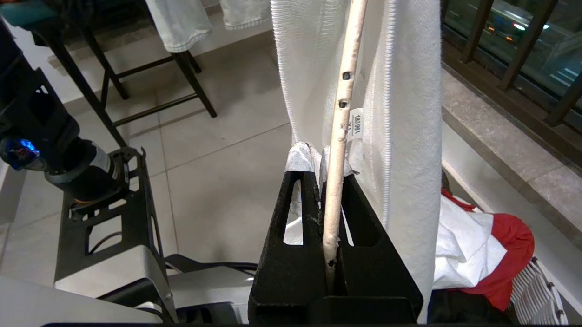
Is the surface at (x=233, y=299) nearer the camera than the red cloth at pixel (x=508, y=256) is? no
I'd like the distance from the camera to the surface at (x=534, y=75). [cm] 64 cm
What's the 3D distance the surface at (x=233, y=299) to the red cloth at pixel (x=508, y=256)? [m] 0.48 m
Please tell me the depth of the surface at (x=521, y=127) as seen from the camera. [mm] 675 mm
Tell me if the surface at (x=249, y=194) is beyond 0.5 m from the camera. yes
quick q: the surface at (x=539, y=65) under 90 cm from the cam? yes
